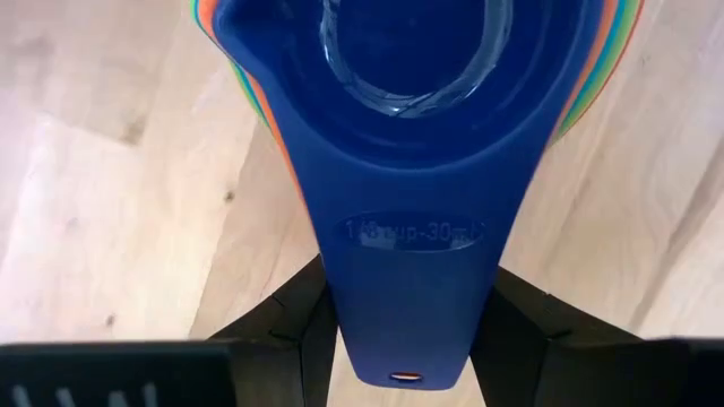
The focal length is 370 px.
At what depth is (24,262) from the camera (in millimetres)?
167

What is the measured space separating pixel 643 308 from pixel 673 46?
110 millimetres

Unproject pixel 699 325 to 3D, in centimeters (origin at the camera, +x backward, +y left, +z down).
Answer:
(-16.0, -14.7, 5.2)

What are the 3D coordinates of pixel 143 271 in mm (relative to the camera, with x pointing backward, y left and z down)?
(-166, 101, 30)

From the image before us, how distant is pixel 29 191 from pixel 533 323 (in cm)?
20.8

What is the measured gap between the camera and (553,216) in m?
0.157

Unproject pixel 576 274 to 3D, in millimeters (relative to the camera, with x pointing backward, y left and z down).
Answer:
(-159, -92, 29)

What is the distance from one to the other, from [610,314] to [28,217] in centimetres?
26.5

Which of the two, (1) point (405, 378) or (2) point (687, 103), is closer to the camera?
(1) point (405, 378)

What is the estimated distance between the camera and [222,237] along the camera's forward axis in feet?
0.534

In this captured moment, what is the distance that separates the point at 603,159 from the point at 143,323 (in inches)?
8.55

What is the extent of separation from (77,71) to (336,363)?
0.172m

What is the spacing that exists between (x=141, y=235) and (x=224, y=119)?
0.065 m

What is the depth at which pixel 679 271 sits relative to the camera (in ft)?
0.517

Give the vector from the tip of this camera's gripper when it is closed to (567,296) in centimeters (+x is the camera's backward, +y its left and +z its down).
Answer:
(-5.1, -7.9, 2.1)

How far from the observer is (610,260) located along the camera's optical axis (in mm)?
158

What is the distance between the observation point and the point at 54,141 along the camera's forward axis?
0.160m

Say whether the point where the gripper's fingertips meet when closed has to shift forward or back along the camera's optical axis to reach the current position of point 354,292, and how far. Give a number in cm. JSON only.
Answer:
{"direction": "back", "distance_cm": 2.9}

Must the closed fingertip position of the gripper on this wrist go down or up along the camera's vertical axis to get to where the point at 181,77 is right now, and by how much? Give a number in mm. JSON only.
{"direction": "up", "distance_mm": 75}

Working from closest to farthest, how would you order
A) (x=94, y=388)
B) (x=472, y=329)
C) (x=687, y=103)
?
(x=94, y=388)
(x=472, y=329)
(x=687, y=103)

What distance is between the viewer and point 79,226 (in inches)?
6.47

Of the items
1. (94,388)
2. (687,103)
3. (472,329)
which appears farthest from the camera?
(687,103)

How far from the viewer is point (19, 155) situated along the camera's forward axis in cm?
16.1

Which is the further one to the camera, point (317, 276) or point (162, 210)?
point (162, 210)

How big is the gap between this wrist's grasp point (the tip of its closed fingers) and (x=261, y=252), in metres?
0.077

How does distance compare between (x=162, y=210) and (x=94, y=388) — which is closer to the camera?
(x=94, y=388)

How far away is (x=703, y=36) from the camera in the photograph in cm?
14.6
